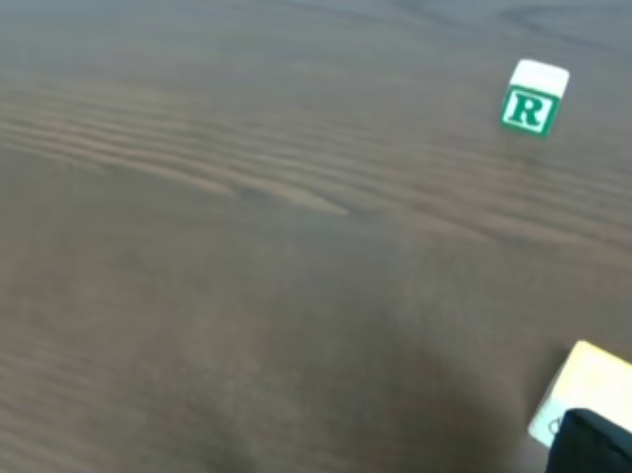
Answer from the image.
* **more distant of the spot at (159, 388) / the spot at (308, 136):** spot at (308, 136)
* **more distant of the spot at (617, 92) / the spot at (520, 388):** spot at (617, 92)
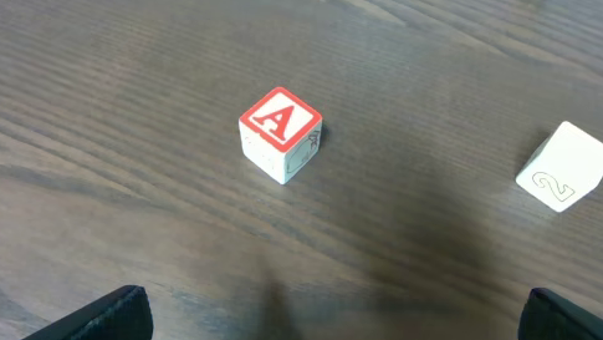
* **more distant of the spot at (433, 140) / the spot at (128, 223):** spot at (433, 140)
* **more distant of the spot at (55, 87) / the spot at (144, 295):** spot at (55, 87)
